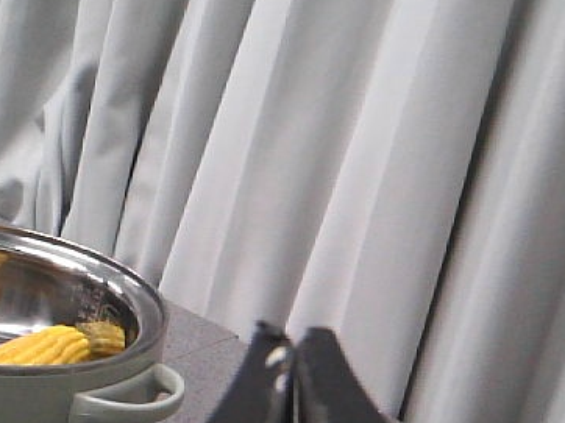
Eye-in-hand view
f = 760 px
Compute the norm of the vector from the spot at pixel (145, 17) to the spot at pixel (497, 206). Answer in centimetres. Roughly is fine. 49 centimetres
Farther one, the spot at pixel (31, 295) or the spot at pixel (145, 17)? the spot at pixel (145, 17)
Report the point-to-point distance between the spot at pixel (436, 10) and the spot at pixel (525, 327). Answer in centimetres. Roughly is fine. 32 centimetres
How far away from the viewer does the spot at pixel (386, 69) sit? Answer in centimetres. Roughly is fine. 77 centimetres
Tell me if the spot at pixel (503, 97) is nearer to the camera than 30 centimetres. no
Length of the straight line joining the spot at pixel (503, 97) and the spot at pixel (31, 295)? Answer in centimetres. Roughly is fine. 46 centimetres
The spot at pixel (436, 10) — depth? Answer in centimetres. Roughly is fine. 72 centimetres
